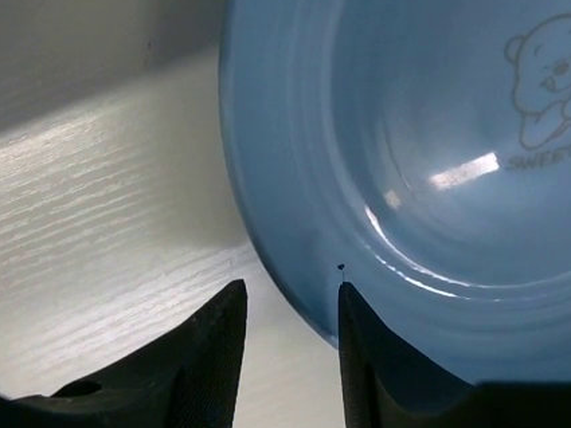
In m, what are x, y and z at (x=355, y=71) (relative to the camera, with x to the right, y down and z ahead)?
(0.019, -0.039, 0.144)

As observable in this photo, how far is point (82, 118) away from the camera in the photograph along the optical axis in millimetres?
143

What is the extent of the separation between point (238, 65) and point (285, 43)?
0.014 m

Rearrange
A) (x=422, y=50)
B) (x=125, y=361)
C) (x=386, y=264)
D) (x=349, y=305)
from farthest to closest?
(x=386, y=264) → (x=422, y=50) → (x=349, y=305) → (x=125, y=361)

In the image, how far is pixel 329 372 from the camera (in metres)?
0.188

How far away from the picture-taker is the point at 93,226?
0.155m

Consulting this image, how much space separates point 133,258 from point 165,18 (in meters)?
0.070

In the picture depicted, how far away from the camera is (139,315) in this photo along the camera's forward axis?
16.9 cm

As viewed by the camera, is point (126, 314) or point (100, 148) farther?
point (126, 314)

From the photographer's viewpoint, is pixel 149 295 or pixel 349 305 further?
pixel 149 295

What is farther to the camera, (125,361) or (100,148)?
(100,148)

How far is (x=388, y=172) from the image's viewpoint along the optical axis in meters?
0.156

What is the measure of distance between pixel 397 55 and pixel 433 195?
0.044m

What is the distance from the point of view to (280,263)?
0.149 m

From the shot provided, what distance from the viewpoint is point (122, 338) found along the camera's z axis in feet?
0.562

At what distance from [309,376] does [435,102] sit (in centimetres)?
10.4

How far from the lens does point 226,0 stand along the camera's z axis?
4.88 inches

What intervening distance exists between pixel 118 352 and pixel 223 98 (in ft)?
0.306

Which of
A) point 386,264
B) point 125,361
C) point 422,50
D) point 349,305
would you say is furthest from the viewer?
point 386,264

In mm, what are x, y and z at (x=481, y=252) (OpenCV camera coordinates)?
(65, 13, 171)

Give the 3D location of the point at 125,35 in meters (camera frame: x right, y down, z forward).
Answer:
(-0.041, -0.045, 0.137)

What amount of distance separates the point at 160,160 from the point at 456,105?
0.283ft

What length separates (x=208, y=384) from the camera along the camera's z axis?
104 mm
